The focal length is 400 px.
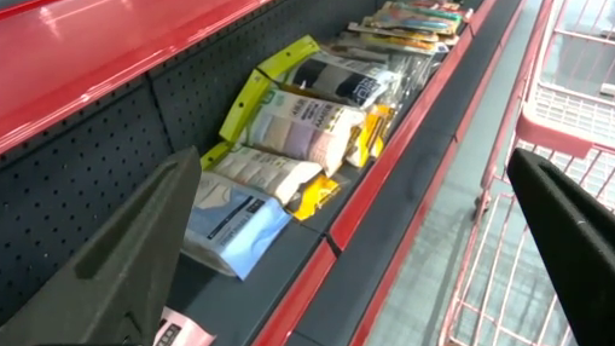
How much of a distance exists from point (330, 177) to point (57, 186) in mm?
397

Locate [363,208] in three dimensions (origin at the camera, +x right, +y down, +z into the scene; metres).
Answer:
(0.096, 0.062, 0.677)

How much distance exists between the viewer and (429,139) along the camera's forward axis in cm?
134.5

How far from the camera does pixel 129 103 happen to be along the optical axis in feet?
2.005

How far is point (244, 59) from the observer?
2.610ft

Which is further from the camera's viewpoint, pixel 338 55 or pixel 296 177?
pixel 338 55

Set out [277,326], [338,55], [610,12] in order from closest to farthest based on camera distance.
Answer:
[277,326] < [338,55] < [610,12]

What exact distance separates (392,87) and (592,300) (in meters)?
0.698

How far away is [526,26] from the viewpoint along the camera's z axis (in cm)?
215.0

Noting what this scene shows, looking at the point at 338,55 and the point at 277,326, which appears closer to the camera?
the point at 277,326

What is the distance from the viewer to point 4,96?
153 millimetres

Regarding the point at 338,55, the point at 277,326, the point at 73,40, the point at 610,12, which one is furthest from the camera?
the point at 610,12

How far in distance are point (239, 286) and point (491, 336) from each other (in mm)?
750

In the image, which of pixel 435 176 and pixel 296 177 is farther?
pixel 435 176

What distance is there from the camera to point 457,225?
1.229 meters

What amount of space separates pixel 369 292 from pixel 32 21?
90.7cm

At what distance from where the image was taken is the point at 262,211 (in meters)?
0.580

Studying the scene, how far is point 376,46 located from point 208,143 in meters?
0.474

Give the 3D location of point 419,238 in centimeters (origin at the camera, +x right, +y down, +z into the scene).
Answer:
(34.4, 20.2, 119.4)

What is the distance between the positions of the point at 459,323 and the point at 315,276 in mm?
607

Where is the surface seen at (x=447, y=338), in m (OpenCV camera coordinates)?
(0.315, 0.371, 0.872)

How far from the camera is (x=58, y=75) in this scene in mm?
166

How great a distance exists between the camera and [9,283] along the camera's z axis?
526 millimetres
